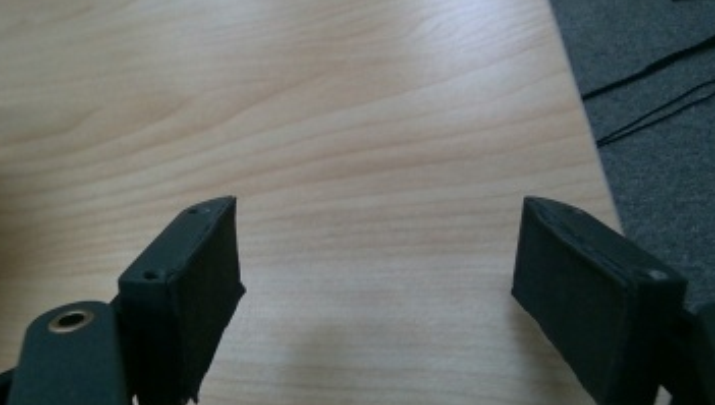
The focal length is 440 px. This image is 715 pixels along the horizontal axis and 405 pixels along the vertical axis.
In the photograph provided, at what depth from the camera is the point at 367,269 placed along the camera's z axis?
130mm

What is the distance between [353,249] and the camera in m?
0.134

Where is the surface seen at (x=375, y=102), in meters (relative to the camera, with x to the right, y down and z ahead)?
(0.007, -0.037, 0.166)

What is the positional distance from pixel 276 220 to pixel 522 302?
78 mm

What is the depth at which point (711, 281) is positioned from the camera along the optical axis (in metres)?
0.757

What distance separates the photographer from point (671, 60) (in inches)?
40.44

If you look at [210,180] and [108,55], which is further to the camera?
[108,55]

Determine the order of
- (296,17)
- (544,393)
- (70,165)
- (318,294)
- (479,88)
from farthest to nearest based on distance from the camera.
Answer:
(296,17) > (70,165) > (479,88) > (318,294) > (544,393)

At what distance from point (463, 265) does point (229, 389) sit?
0.072 metres

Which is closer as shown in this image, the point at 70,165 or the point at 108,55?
the point at 70,165

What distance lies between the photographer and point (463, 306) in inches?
4.65

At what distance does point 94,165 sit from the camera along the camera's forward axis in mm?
181

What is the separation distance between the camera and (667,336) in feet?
0.218

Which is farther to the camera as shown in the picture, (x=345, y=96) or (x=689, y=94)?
(x=689, y=94)

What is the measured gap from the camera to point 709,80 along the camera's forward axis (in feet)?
3.204

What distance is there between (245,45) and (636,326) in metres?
0.191

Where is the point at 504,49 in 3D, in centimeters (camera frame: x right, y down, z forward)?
(5.5, -5.7, 16.7)

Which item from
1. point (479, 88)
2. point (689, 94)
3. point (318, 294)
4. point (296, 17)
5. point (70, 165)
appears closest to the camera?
point (318, 294)

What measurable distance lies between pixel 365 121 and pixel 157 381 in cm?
11.4

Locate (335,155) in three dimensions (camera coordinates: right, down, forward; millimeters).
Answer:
(-8, -17, 156)

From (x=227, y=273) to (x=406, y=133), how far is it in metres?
0.087

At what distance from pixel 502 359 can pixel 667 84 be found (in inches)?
44.75

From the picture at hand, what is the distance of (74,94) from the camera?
21.5 cm
